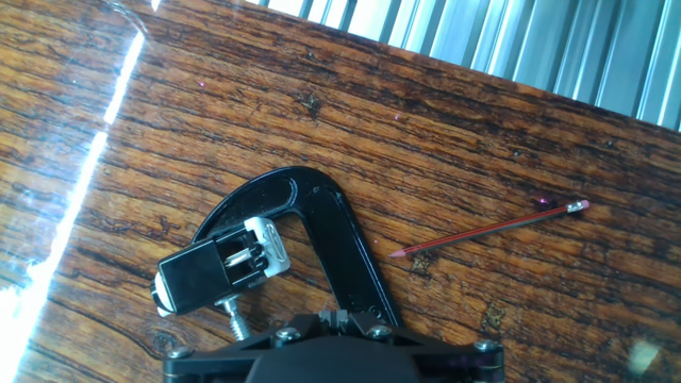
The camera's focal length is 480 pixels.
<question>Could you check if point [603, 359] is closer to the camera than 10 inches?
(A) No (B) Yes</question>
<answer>A</answer>
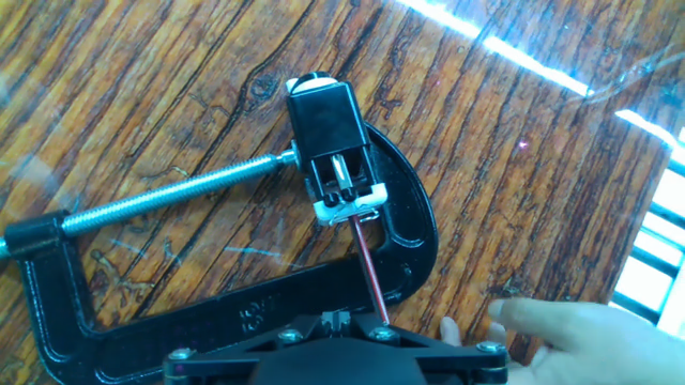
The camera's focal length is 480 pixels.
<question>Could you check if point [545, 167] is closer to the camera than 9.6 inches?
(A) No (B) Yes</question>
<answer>A</answer>
